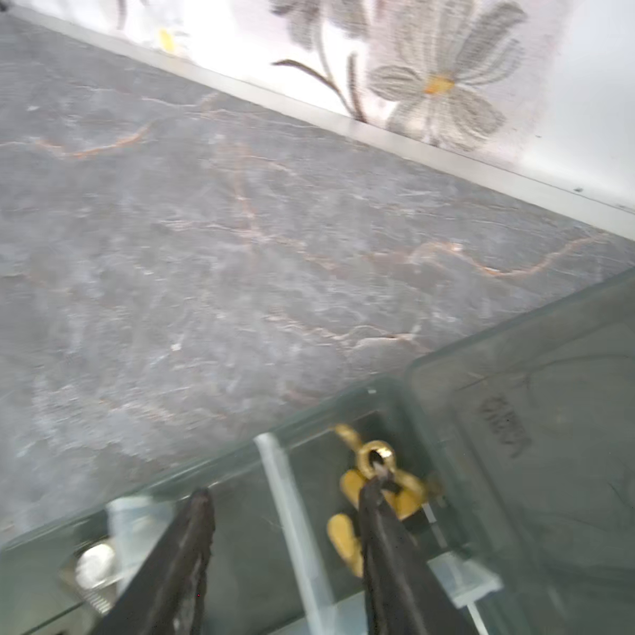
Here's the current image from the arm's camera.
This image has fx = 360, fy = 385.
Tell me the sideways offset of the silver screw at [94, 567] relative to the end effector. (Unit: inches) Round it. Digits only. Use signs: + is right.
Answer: -3
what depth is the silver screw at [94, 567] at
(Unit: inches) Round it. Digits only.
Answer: 6
